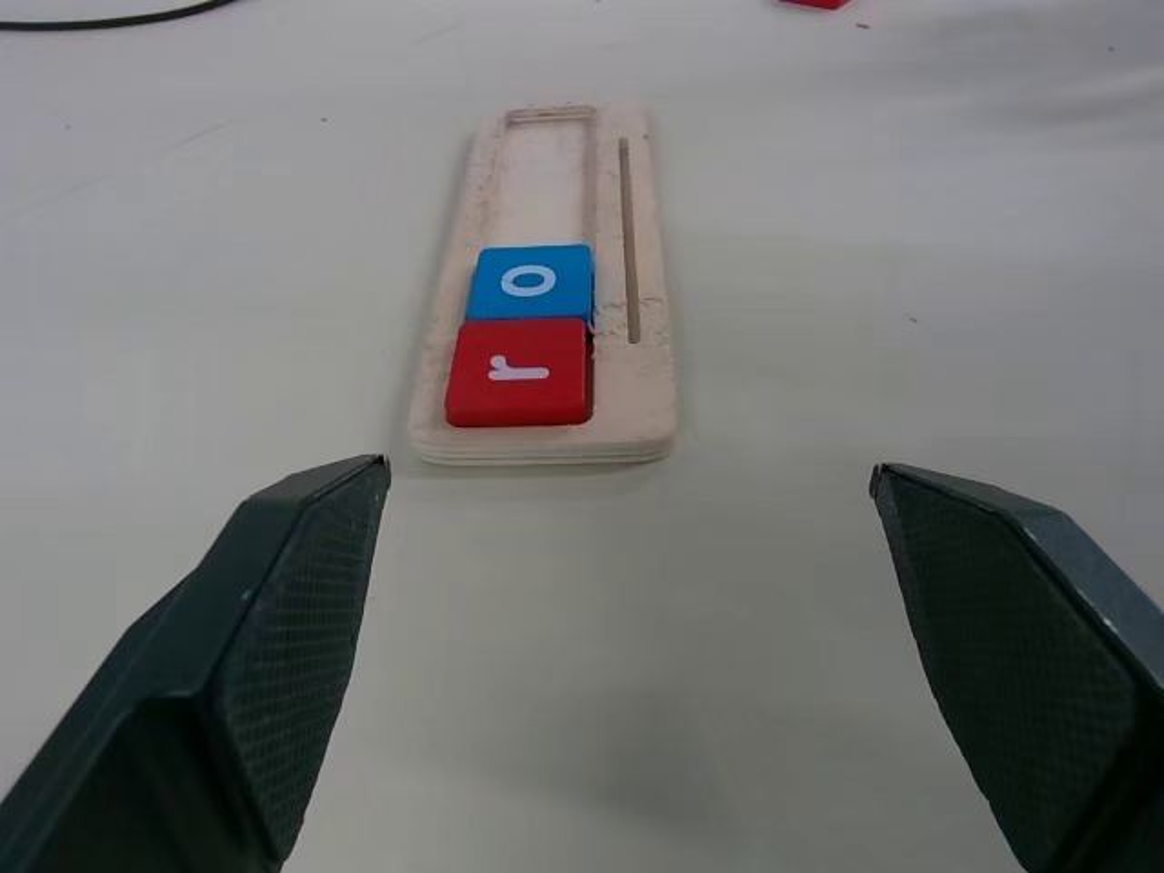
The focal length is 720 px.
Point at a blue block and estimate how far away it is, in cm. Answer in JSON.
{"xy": [531, 280], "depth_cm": 20.0}
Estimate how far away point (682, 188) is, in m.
0.243
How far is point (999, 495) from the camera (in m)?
0.082
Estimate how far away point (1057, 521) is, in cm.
7.4
